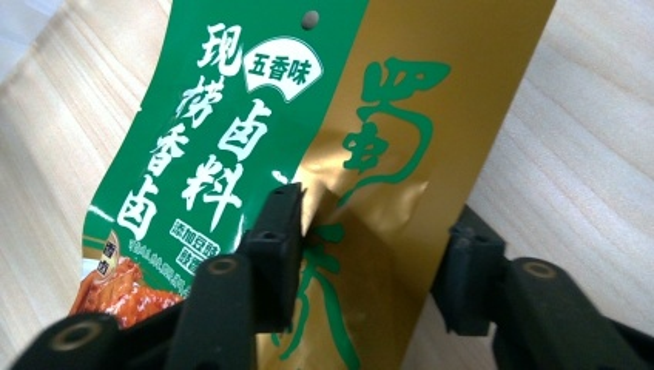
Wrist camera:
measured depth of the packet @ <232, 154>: 0.127 m
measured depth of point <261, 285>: 0.073 m
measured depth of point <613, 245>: 0.110 m
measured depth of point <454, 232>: 0.074 m
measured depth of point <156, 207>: 0.138 m
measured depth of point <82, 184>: 0.173 m
